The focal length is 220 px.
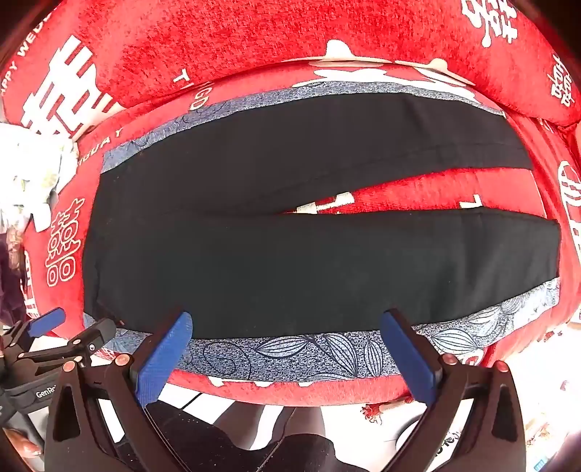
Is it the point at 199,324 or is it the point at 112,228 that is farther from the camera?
the point at 112,228

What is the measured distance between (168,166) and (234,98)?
142mm

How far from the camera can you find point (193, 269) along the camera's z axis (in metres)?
0.224

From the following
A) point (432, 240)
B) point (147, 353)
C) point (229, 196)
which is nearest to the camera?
point (147, 353)

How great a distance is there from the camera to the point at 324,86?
25.6 centimetres

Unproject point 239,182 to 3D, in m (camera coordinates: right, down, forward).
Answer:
(-0.052, -0.073, 0.243)

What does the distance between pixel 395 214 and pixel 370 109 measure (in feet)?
0.489

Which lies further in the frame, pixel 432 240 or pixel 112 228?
pixel 112 228

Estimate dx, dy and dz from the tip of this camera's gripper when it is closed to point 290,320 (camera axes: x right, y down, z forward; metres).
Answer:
(0.003, 0.033, 0.077)

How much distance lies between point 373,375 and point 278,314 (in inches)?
4.70

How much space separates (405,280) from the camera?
19.1cm

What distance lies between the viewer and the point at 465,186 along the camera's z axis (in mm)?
209

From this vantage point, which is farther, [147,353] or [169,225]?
[169,225]

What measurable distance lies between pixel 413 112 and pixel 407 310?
0.830 feet

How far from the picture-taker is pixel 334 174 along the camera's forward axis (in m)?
0.231

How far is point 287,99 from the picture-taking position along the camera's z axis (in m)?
0.261

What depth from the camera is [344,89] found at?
0.821ft

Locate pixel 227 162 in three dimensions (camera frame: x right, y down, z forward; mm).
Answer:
(-71, -102, 251)

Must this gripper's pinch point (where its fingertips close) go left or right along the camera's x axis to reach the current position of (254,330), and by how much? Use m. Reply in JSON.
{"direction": "left", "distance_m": 0.033}

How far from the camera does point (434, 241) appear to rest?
0.625 feet

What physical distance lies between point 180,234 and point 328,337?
0.631 feet

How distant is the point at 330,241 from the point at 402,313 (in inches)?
3.94

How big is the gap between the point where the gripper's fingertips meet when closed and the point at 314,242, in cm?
9.5

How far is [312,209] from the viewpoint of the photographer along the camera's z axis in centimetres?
23.4

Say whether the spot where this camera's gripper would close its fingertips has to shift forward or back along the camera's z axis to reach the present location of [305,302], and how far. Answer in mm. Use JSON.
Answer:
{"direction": "forward", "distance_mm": 76}

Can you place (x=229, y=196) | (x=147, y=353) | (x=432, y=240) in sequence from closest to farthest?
(x=147, y=353) → (x=432, y=240) → (x=229, y=196)

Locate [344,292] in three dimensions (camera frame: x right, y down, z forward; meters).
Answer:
(0.054, 0.042, 0.200)
